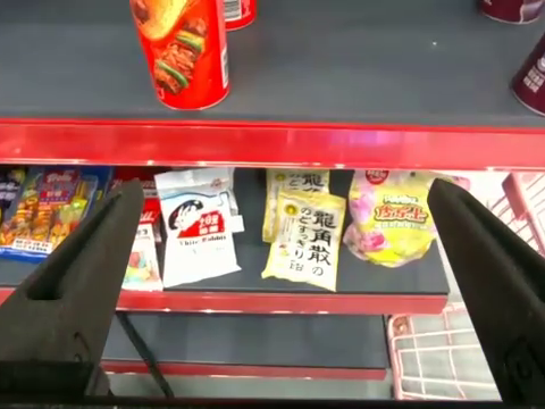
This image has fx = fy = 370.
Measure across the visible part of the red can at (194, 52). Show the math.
True size ≈ 6.0 cm
Opposite edges: (146, 55), (226, 51)
Size in pixels = √((226 − 146)² + (55 − 51)²) = 80 px
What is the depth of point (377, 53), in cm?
36.6
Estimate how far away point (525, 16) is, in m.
0.398
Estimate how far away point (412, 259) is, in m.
0.697
